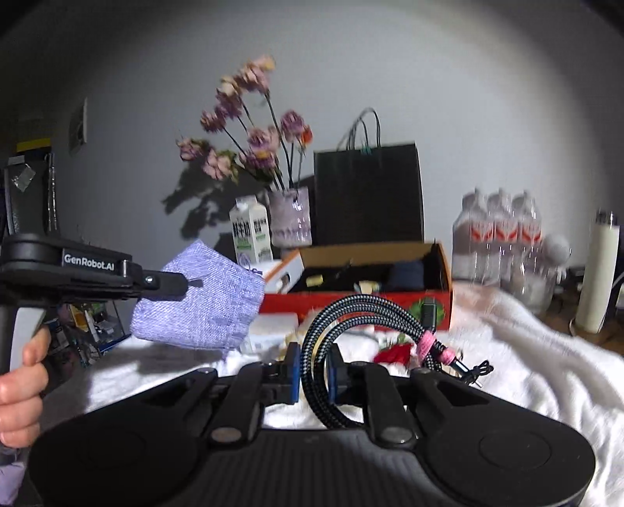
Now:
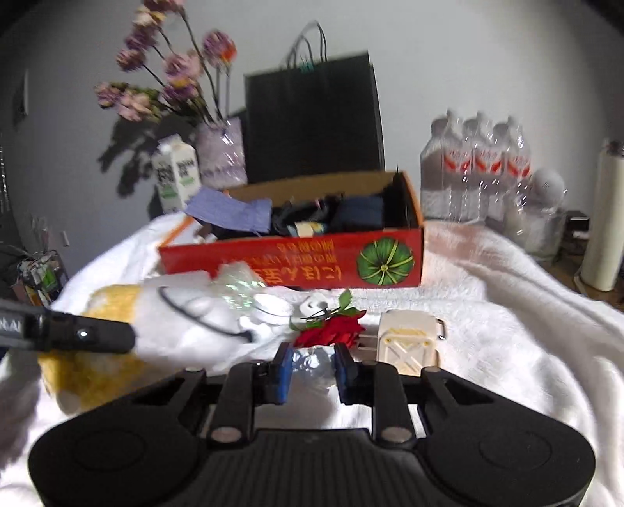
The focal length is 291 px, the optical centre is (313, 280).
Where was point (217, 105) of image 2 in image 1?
[290, 175]
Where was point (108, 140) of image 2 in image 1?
[175, 185]
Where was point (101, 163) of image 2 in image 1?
[165, 204]
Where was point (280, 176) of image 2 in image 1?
[341, 241]
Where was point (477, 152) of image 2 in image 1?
[498, 223]
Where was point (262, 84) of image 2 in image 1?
[329, 161]
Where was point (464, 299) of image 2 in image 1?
[478, 339]
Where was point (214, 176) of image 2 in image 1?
[285, 235]
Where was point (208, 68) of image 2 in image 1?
[285, 143]
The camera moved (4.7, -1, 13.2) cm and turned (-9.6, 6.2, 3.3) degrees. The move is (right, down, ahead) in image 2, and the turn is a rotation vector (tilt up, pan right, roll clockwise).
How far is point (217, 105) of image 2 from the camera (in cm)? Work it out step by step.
Same point in image 1: (290, 175)
Lens distortion: too large to triangulate
Depth by eye ≈ 47.6 cm
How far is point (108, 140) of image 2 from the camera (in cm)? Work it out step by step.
Same point in image 1: (175, 185)
Lens distortion: too large to triangulate
Depth by eye ≈ 74.6 cm
